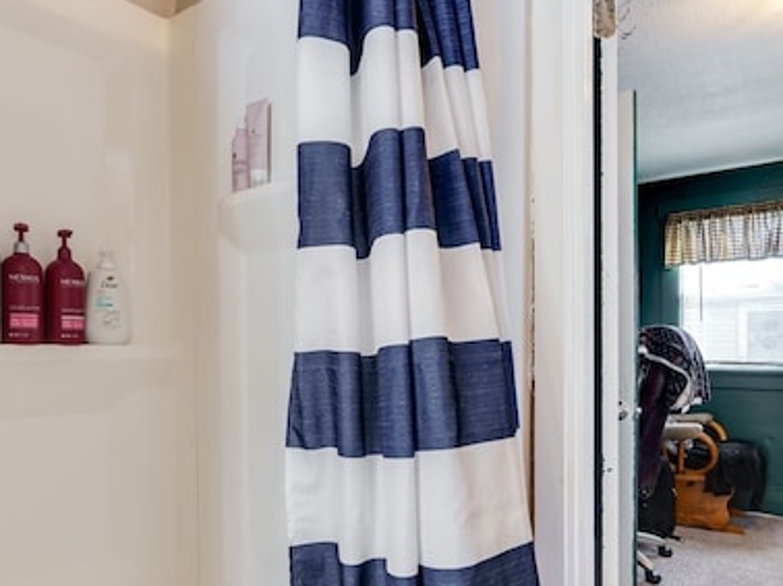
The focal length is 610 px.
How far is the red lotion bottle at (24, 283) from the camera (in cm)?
128.6
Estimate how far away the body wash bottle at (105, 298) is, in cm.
142.4
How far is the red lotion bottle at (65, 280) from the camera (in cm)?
135.4
